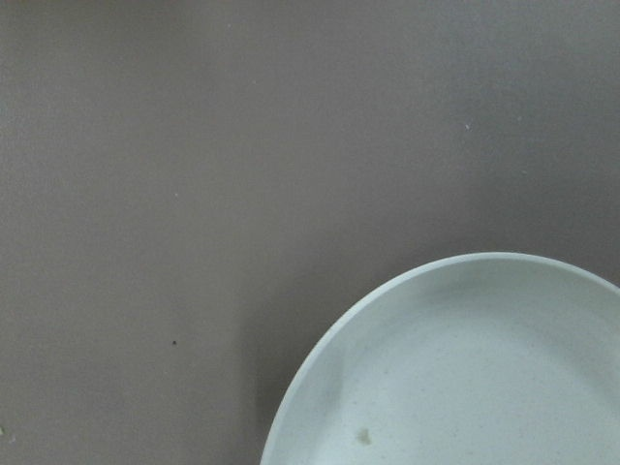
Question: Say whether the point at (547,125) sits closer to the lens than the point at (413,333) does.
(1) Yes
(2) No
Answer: 2

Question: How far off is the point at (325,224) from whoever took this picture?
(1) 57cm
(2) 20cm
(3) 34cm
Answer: 2

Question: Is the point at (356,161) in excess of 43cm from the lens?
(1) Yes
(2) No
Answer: 2

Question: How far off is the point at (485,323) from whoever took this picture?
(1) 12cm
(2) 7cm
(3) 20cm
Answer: 3

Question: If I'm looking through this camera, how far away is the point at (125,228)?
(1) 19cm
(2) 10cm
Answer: 1

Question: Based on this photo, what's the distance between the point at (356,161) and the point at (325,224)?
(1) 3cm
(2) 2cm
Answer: 1

